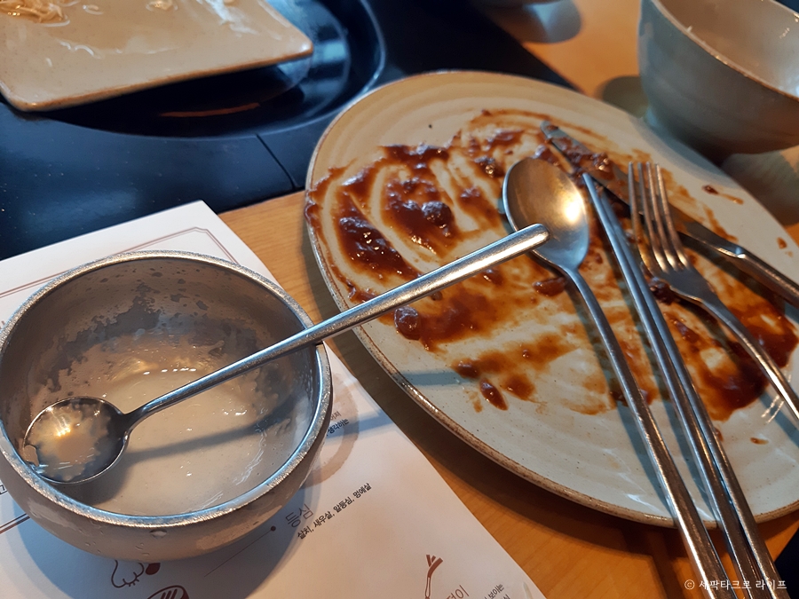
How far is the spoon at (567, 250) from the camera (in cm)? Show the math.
Edges: (516, 162), (734, 598)
Real size across the view ≈ 18.6 cm
Size in the image = √((734 - 516)² + (598 - 162)²) = 487 px
Focal length ≈ 620 px
Depth = focal length · real size / size in the image = 620 · 18.6 / 487 = 23.7 cm
